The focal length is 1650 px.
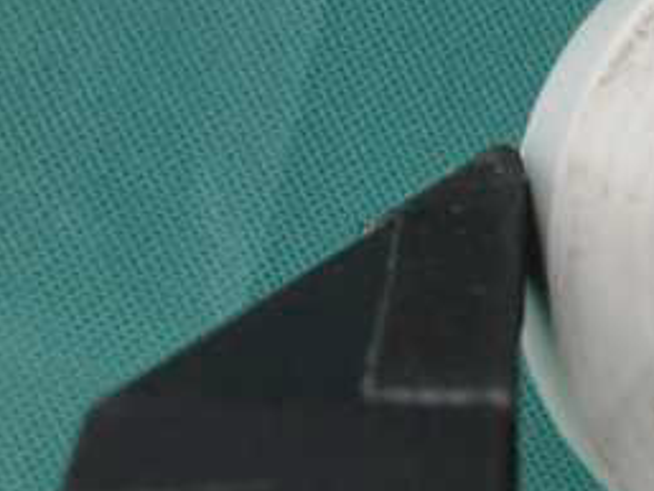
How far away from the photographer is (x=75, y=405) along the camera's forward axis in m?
0.221

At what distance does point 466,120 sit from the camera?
23.3 cm

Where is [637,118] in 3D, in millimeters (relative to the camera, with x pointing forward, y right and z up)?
(154, 29, 12)

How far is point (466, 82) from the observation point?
233 millimetres

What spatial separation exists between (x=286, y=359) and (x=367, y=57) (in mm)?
139

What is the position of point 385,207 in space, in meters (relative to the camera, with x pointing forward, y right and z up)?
(0.230, 0.008, 0.005)

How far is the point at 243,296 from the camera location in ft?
0.741

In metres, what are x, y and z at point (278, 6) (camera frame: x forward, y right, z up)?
(0.229, -0.007, 0.033)

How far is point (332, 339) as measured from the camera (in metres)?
0.099

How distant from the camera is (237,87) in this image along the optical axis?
0.227m

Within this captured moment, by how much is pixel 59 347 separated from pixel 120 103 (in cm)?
3.4

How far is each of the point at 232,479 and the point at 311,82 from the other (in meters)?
0.150

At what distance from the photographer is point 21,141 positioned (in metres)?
0.222

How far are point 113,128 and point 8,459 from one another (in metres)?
0.046

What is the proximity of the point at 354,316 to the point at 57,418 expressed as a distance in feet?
0.408

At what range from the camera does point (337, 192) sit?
22.9cm

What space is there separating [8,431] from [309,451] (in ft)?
0.463

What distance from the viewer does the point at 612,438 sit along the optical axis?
0.523 feet
